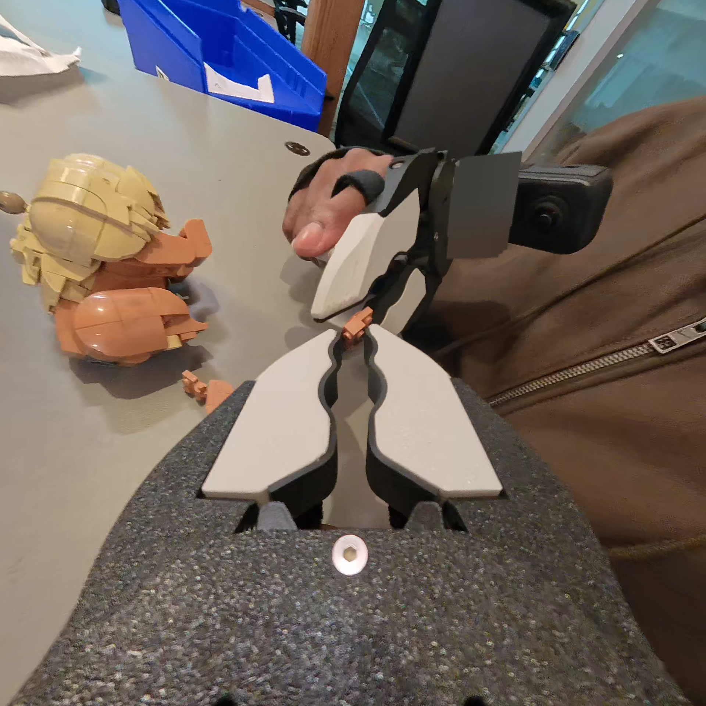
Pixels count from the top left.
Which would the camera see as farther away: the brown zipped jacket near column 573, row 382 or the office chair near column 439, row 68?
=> The office chair is deeper.
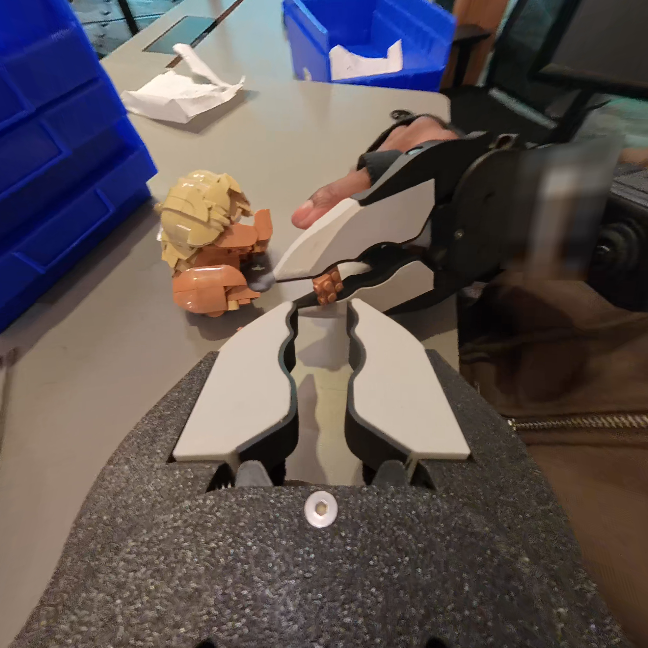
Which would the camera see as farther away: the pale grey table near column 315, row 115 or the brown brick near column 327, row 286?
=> The pale grey table is deeper.
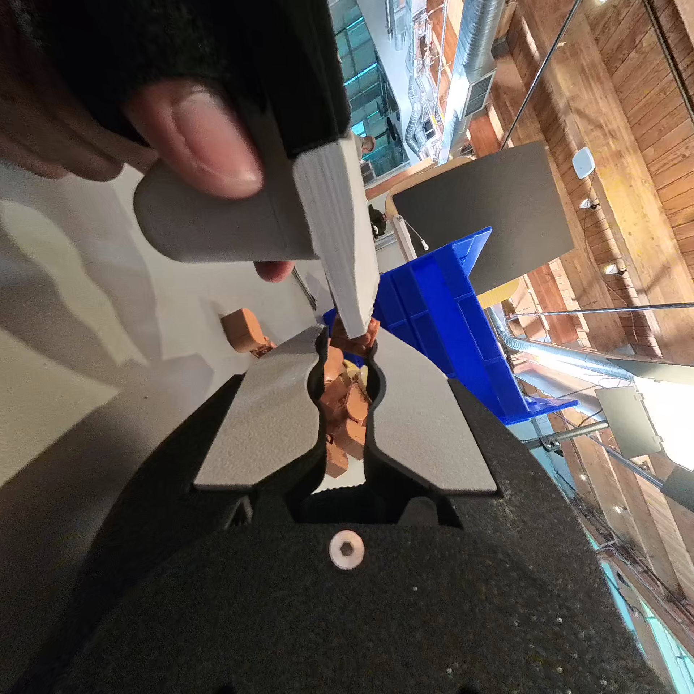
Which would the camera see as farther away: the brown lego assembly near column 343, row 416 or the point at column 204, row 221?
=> The brown lego assembly near column 343, row 416 is deeper.
